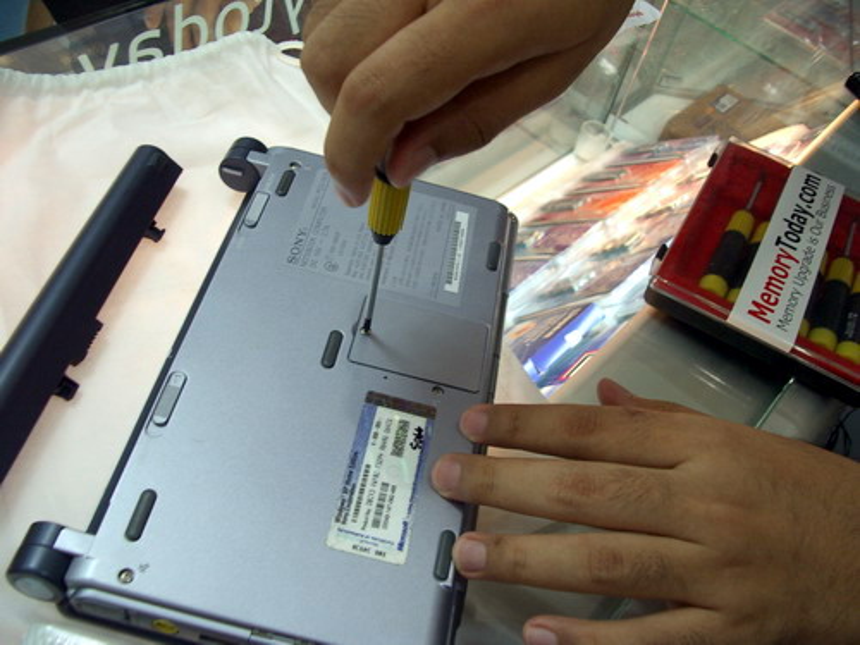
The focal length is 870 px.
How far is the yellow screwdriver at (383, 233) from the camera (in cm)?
36.2
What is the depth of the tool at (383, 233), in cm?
36.2
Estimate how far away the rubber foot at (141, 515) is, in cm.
33.6
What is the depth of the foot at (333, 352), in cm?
40.6
